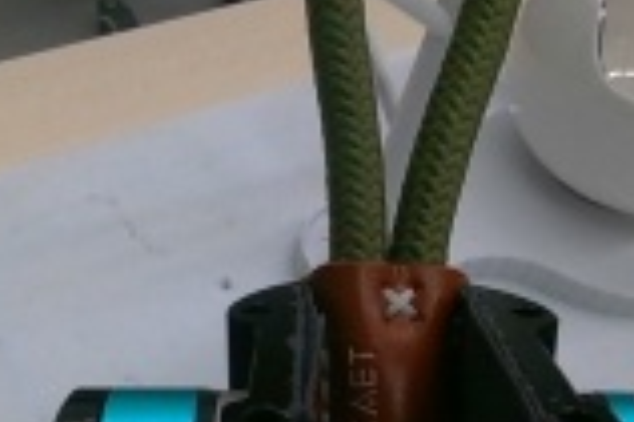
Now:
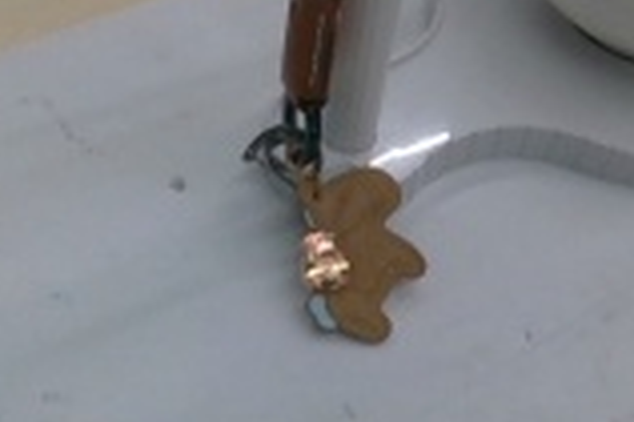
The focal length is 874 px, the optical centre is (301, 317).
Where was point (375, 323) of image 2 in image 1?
hidden
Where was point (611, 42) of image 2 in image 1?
[578, 190]
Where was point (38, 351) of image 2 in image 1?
out of view
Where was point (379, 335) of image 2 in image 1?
out of view
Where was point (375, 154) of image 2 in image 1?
hidden
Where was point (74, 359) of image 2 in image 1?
out of view
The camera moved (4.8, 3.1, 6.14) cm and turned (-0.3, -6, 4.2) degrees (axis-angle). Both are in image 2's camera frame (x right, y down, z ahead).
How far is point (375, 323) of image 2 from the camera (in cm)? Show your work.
In image 1: hidden, so can't triangulate
Depth ~ 27.1 cm
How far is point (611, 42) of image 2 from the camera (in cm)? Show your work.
In image 1: (578, 190)
Lens distortion: small
Corrected for the turn = (578, 190) rotated by (0.3, 6, -4.2) degrees = (672, 156)
Parallax in y = 156 - 42 = 114 px
Pixels from centre = 156 - 317 = -161 px
Depth = (focal length * move down - pixels from centre * move ahead) / parallax = (874 * 3.1 - (-161) * 6.14) / 114 = (2709.4 - (-988.54)) / 114 = 3697.94 / 114 = 32.4 cm
